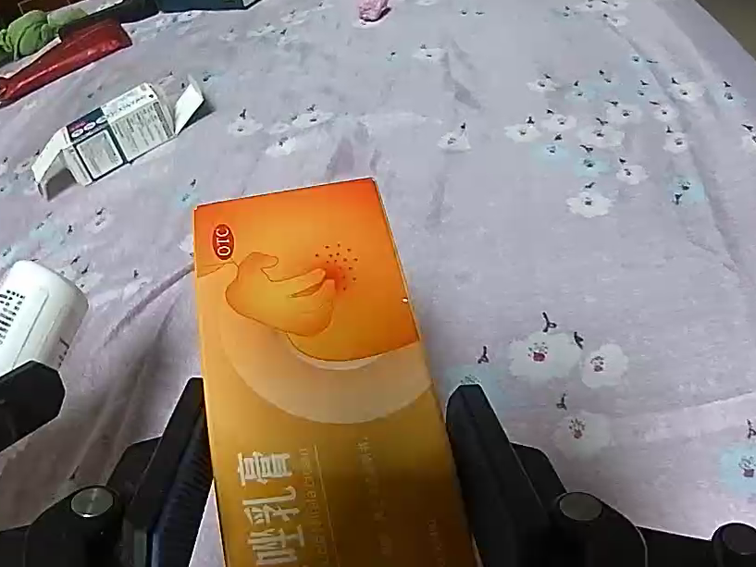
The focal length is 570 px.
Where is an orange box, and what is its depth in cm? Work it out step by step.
Location: (324, 387)
Edges: (208, 425), (434, 391)
Apparent span = sqrt((434 - 208)^2 + (425 - 391)^2) = 229 px
Real span: about 4.4 cm
Distance from the camera = focal length * real span / apparent span = 570 * 4.4 / 229 = 11.0 cm
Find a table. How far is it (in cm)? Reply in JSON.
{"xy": [666, 183], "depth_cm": 24.7}
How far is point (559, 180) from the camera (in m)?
0.266
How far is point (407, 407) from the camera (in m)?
0.105
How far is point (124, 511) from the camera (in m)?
0.074
